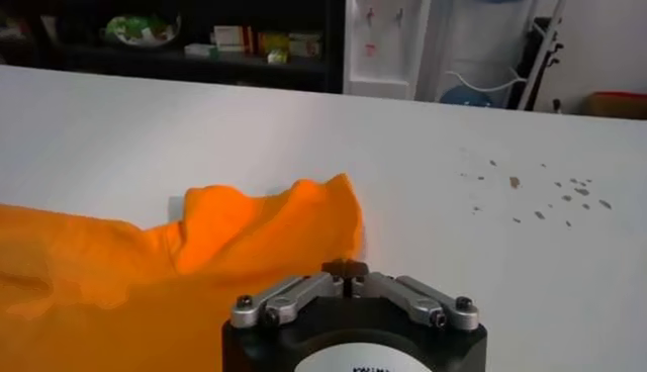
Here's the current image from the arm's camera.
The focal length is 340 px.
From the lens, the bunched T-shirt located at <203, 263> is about 237 mm away.
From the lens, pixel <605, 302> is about 213 mm away.
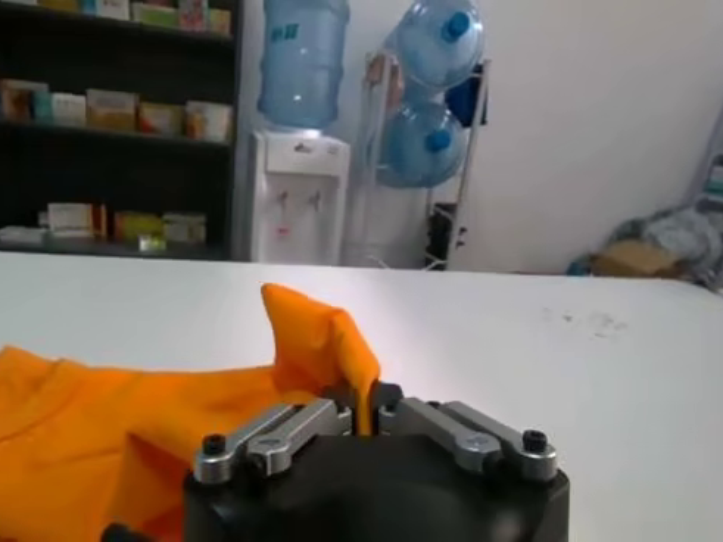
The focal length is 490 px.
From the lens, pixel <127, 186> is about 1665 mm away.
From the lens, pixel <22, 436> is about 271 mm away.
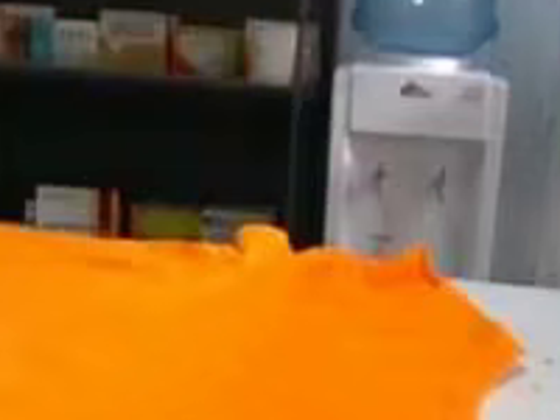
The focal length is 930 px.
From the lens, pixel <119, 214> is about 2007 mm away.
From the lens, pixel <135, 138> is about 2026 mm away.
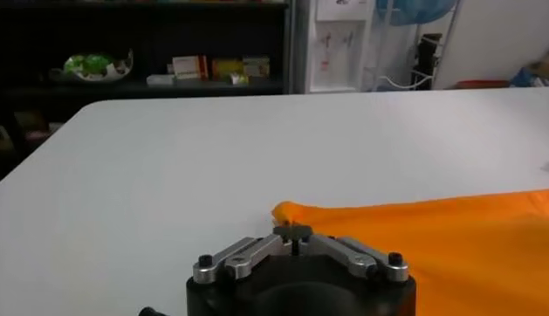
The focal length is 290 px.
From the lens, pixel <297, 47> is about 1481 mm away.
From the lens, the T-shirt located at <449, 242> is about 224 mm away.
